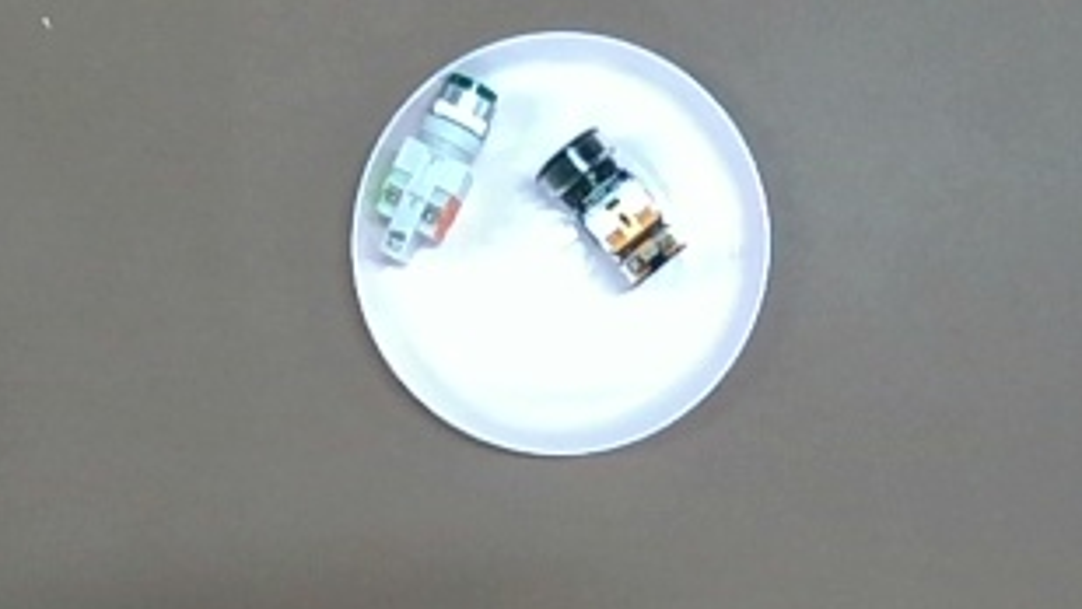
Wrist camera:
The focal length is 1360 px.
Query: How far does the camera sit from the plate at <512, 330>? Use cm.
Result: 61.6
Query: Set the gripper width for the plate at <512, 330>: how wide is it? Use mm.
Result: 185
